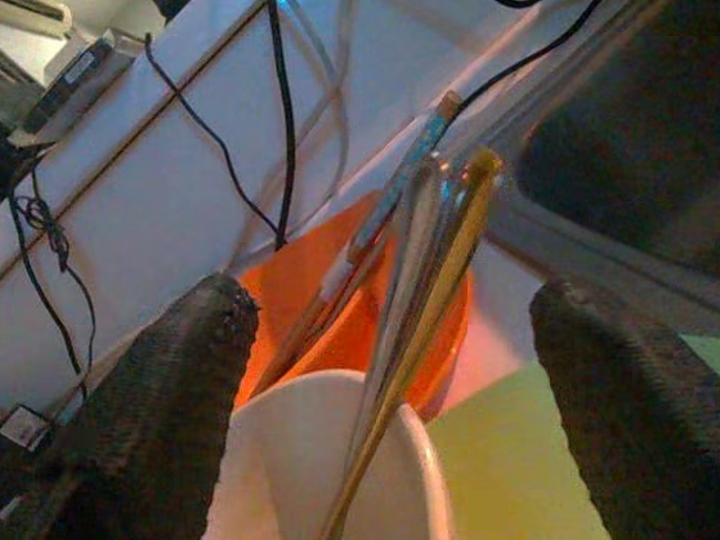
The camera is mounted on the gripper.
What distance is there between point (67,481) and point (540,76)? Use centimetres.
Approximately 45.2 centimetres.
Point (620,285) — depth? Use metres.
Maybe 0.211 metres.
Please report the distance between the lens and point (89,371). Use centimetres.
Approximately 50.3 centimetres.
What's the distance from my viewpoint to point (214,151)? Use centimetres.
Its depth is about 44.3 centimetres.
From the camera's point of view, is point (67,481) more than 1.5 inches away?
yes
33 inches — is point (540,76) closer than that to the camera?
yes
